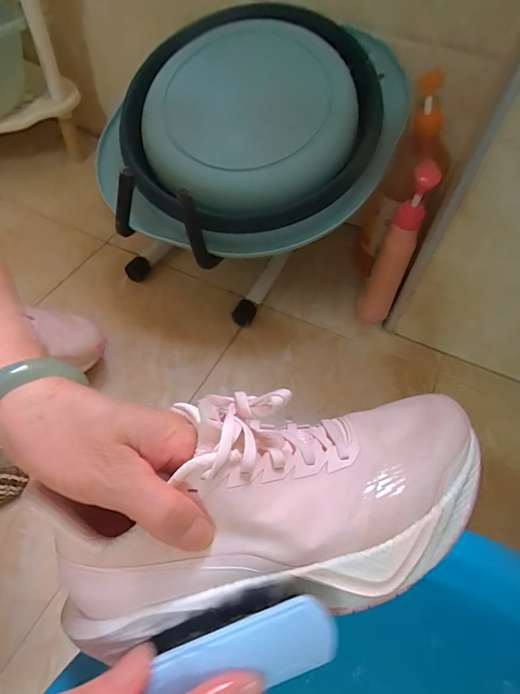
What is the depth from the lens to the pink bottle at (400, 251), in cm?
55.5
